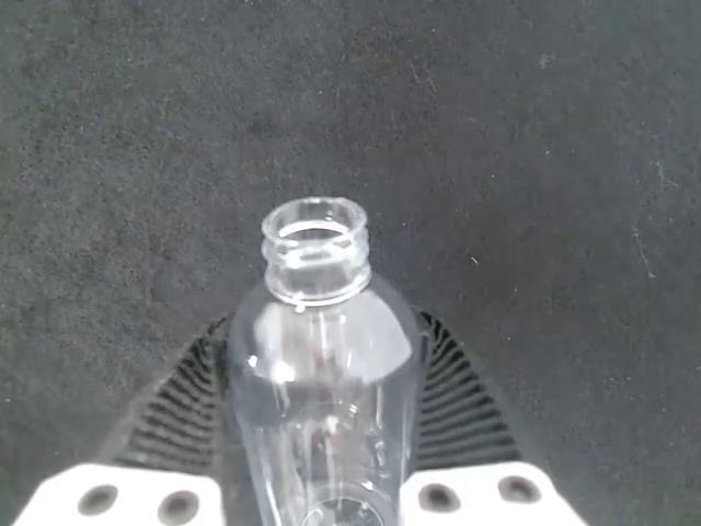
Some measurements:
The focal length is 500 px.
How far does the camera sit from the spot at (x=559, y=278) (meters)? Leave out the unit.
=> 0.203
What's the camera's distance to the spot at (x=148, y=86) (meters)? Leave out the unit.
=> 0.196
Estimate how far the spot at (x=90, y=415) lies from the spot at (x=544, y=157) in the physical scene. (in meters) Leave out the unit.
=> 0.212
